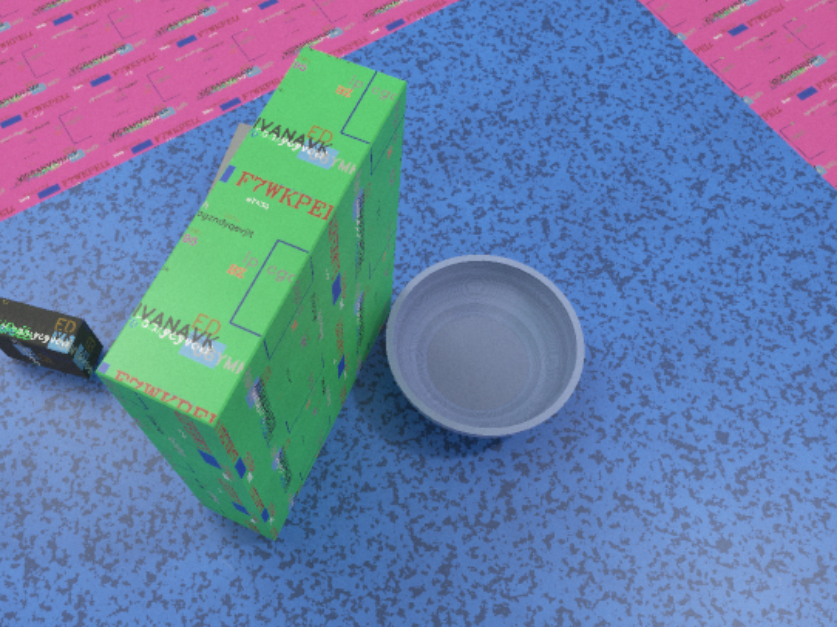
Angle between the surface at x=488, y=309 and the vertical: 53 deg
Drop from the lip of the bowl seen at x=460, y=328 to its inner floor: 3.4 centimetres
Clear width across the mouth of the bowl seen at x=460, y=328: 11.0 centimetres
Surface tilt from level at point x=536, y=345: 40 deg
